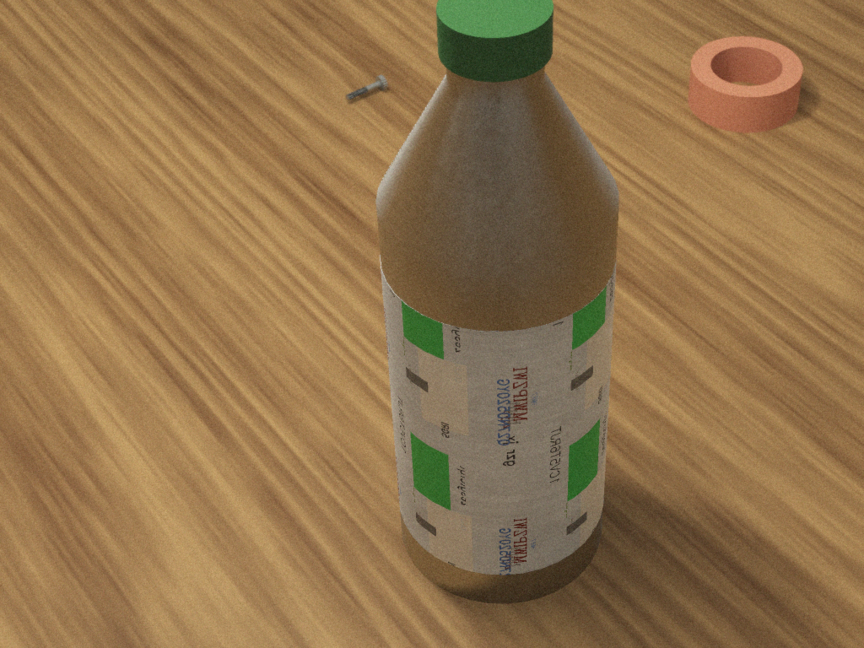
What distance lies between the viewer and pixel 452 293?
0.424 meters

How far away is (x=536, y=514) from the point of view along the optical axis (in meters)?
0.483

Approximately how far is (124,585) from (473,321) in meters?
0.172

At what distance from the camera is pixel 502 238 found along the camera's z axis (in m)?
0.414

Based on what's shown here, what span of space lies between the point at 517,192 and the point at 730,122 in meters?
0.311

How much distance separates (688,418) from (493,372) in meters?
0.151

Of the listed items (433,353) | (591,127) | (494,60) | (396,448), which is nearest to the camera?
(494,60)

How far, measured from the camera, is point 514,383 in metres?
0.443

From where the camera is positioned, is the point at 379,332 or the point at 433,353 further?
the point at 379,332

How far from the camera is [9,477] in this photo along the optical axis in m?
0.561

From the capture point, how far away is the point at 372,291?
0.628 metres

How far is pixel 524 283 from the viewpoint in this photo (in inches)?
16.48

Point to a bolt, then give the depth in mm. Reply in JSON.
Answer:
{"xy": [378, 83], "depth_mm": 730}

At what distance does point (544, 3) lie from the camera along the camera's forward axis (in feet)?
1.314

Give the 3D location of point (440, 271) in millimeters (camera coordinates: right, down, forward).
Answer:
(2, -14, 420)

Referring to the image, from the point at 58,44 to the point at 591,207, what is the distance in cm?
43.3

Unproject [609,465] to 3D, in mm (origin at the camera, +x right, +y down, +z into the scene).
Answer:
(63, 50, 554)

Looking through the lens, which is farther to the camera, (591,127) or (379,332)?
(591,127)
